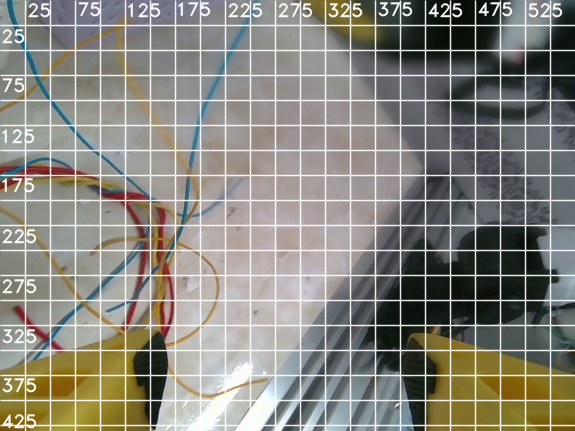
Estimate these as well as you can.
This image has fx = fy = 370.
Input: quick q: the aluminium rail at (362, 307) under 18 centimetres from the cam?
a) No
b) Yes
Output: a)
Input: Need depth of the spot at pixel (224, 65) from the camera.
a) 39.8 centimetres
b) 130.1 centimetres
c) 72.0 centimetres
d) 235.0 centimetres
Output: a)
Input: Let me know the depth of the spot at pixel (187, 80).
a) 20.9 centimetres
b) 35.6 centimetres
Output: b)
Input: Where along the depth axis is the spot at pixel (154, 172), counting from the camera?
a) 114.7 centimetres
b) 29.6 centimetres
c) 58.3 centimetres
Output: b)
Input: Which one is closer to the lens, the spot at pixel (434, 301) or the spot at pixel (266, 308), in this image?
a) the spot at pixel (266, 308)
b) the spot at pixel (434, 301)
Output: a)
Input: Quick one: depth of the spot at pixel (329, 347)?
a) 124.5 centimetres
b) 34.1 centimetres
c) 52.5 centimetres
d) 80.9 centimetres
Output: b)
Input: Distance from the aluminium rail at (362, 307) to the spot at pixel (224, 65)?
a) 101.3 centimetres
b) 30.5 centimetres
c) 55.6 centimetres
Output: b)
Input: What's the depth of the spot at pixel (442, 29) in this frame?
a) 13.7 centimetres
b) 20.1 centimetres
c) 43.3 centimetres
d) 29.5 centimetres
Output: a)
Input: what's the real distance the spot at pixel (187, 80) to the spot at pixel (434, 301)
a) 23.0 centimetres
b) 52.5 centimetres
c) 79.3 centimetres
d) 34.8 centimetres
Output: d)
